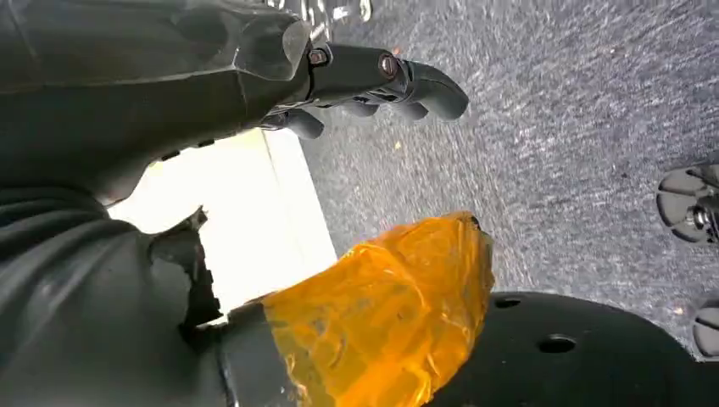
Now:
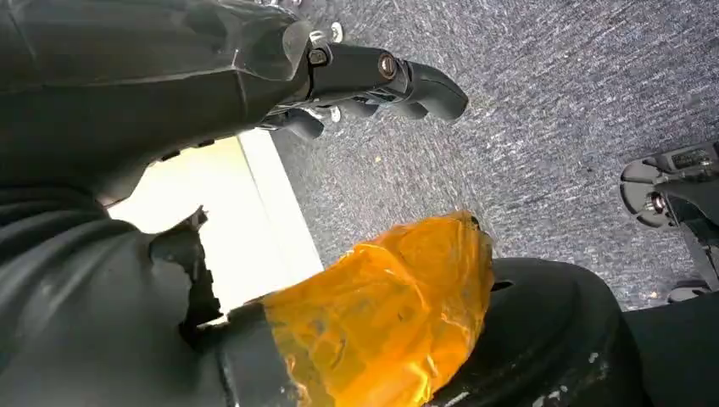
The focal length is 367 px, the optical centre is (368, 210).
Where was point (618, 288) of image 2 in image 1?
[641, 300]
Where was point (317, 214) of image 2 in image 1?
[332, 195]
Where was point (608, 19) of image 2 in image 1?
[666, 12]
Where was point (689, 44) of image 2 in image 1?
out of view
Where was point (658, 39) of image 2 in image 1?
out of view
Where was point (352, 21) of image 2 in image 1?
out of view
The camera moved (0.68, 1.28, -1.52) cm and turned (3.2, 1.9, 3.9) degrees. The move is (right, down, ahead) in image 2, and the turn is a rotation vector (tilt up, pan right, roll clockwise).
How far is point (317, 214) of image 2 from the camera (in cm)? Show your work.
Match in image 1: (332, 195)
Lens distortion: small
With the camera's turn undone = (332, 195) rotated by (-3.2, -1.9, -3.9) degrees = (319, 218)
Shift in y = 218 - 214 = 4 px, too small to triangulate
Depth ≈ 90.5 cm
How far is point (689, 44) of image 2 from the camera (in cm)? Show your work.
Match in image 1: out of view, so can't triangulate
Depth ≈ 33.9 cm
